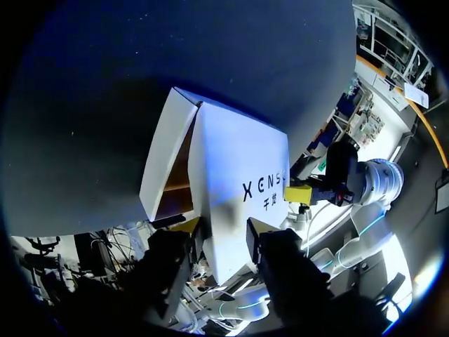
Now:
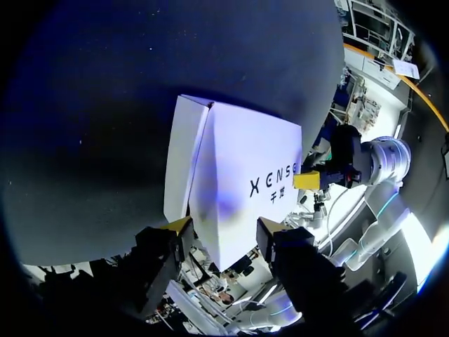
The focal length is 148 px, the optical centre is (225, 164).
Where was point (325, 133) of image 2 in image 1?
[324, 138]
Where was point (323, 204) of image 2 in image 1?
[308, 208]
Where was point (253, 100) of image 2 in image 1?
[244, 101]
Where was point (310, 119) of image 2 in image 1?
[304, 125]
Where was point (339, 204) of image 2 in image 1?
[325, 213]
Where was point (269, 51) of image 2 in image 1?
[268, 54]
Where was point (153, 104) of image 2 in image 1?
[142, 97]
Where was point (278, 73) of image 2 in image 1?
[275, 77]
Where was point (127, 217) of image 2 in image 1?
[110, 197]
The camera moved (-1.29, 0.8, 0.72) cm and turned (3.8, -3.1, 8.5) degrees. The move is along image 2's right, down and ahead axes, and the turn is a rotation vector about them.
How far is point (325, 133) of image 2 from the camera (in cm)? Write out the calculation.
Same point in image 1: (324, 138)
Lens distortion: too large to triangulate
Estimated depth ≈ 341.0 cm
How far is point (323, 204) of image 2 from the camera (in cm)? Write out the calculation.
Same point in image 1: (308, 208)
Lens distortion: too large to triangulate
Estimated depth ≈ 121.7 cm
